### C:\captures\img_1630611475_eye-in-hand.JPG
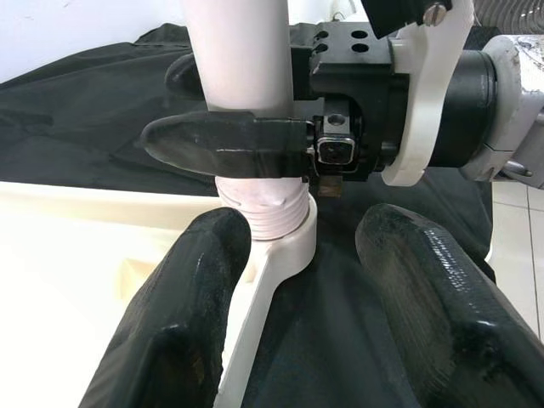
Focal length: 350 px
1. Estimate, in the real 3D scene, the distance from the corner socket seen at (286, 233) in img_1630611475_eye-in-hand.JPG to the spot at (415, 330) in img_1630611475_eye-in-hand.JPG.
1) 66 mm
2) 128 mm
2
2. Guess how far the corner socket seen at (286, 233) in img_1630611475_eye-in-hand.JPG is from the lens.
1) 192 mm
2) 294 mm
1
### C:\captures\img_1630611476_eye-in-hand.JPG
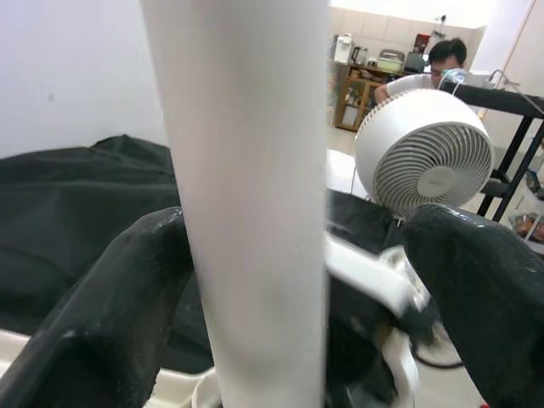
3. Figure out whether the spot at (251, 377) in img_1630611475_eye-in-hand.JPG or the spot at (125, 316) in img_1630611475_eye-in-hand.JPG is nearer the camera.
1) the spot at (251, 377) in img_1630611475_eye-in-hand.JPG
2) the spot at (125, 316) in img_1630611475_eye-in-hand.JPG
2
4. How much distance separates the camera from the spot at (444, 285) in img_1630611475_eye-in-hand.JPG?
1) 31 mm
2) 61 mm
2
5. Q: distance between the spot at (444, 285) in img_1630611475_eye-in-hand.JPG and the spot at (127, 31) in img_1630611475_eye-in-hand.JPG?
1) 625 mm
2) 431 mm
1
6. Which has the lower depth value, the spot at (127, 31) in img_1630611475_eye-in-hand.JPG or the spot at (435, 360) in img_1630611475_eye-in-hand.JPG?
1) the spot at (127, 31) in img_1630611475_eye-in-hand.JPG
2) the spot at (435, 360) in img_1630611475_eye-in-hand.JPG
2
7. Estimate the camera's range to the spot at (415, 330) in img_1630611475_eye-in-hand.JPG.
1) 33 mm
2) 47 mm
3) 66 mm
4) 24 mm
3
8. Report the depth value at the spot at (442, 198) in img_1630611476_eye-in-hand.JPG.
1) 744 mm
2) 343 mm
1
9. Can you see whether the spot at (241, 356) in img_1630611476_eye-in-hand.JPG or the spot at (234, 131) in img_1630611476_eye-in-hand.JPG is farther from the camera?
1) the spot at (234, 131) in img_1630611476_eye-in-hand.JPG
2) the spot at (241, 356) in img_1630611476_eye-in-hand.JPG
2
